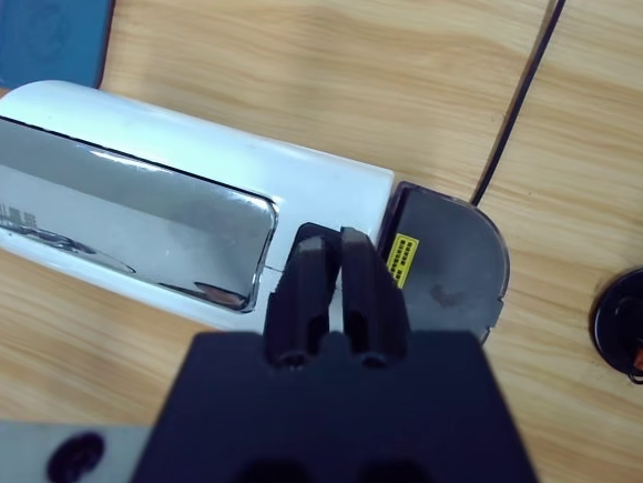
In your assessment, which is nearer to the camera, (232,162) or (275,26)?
(232,162)

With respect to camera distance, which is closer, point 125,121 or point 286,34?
point 125,121

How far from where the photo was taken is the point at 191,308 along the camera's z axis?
0.147 meters

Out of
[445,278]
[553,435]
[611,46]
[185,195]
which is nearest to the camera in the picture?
[185,195]

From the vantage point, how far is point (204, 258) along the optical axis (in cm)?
13.7

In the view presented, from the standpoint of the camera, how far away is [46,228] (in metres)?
0.150

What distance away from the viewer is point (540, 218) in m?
0.314

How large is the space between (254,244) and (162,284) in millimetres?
47

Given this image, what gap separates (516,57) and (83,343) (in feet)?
1.892

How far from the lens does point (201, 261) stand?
13.8 cm

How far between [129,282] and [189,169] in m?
0.058

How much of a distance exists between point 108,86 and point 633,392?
2.133ft

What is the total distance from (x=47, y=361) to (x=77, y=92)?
0.420m

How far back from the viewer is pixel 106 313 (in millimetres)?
407

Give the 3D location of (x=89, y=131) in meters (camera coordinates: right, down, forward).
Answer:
(-0.103, -0.049, 0.151)

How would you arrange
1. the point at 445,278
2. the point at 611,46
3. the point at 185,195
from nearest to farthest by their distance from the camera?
the point at 185,195 → the point at 445,278 → the point at 611,46

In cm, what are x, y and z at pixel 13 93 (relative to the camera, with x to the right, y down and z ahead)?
(-14.7, -7.1, 16.0)

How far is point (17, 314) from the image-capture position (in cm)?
43.0

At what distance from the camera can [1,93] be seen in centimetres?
40.3

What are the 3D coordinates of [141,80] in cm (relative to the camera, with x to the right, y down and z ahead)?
(-19.6, -17.5, 37.1)

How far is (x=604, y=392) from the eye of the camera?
0.318 meters

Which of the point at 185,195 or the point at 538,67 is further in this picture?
the point at 538,67

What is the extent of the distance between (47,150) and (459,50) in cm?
33.2
